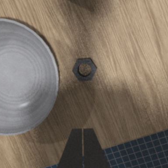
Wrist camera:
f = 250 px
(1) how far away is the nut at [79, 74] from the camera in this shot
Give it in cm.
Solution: 37.1 cm
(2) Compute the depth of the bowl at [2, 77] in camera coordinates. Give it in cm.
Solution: 39.7 cm
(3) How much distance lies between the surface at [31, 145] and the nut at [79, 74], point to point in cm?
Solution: 15.2 cm
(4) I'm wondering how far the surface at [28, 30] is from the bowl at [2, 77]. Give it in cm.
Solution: 10.6 cm
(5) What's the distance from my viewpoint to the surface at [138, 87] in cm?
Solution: 38.0 cm
